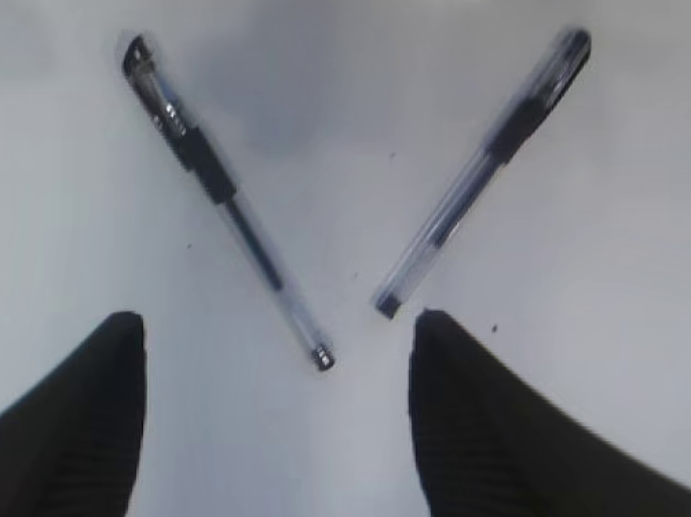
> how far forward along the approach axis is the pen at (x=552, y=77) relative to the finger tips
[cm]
19.6 centimetres
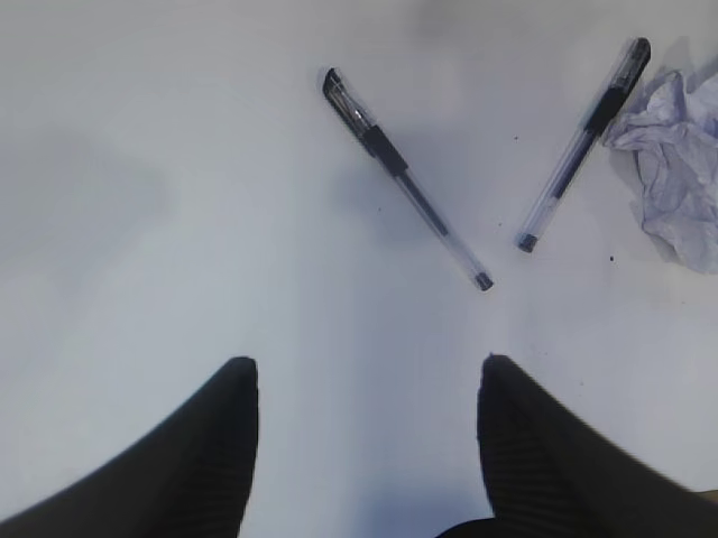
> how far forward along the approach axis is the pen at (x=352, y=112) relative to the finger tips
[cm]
21.5 centimetres
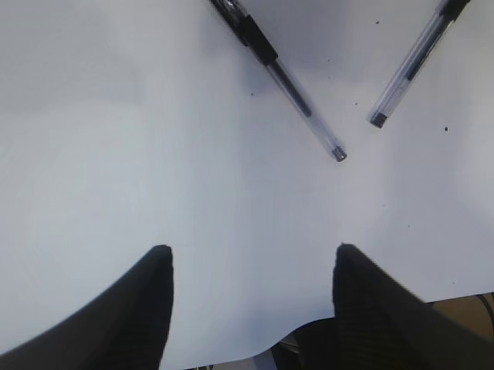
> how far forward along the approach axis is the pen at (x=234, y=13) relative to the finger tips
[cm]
14.5 centimetres
